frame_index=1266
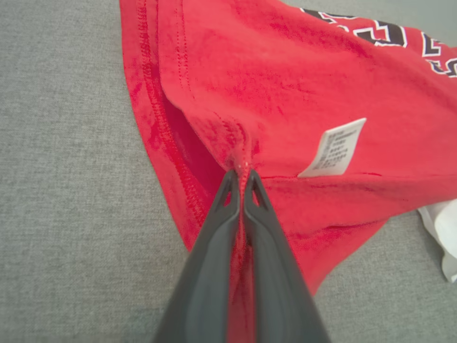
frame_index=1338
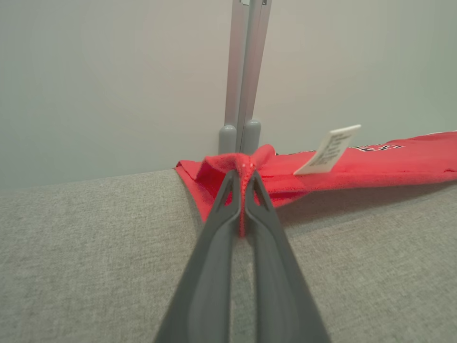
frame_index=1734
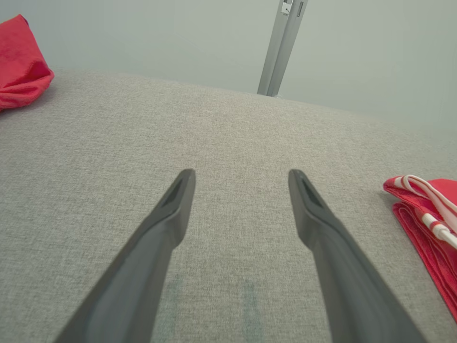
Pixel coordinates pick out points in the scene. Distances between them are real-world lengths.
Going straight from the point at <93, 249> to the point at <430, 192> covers 26.7 centimeters.
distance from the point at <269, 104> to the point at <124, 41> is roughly 48.5 centimeters
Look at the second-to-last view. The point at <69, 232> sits 14.5 centimeters from the camera.
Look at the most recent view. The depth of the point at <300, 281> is 16.0 centimeters.
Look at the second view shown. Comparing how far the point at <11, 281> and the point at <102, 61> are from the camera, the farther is the point at <102, 61>.
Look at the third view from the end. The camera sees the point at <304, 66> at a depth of 16.4 centimeters.
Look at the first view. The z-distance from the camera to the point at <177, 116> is 14.3 centimeters.
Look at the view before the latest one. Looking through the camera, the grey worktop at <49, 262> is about 12.7 centimeters away.
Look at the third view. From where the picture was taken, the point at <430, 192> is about 19.0 centimeters away.
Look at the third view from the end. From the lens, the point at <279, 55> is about 16.5 centimeters away.
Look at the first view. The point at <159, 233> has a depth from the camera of 12.4 centimeters.
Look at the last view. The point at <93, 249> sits 15.3 centimeters from the camera.
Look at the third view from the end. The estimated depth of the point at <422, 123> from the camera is 16.3 centimeters.
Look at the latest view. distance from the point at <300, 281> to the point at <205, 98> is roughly 27.4 centimeters
